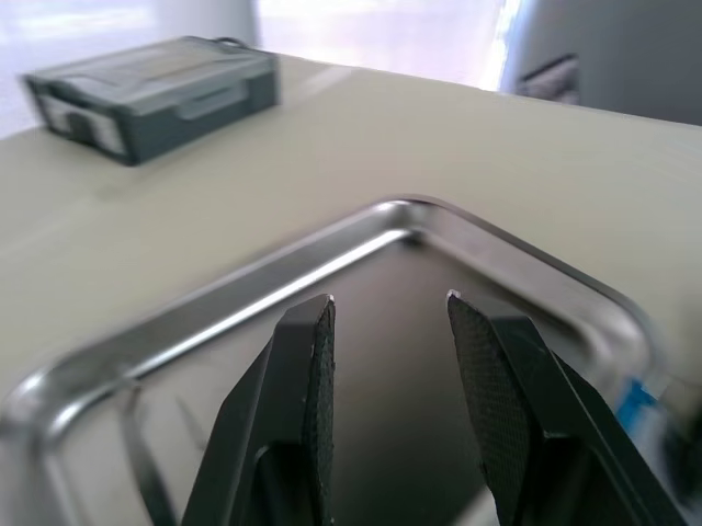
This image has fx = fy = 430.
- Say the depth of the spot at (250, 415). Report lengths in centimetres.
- 6.2 centimetres.
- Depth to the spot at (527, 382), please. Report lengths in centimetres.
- 6.5 centimetres.
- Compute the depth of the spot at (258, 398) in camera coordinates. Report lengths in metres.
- 0.063 metres.
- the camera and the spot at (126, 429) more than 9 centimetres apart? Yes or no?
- Yes.
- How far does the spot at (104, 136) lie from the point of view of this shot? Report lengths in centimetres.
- 43.9 centimetres.
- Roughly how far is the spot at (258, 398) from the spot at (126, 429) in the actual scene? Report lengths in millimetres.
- 190 millimetres.
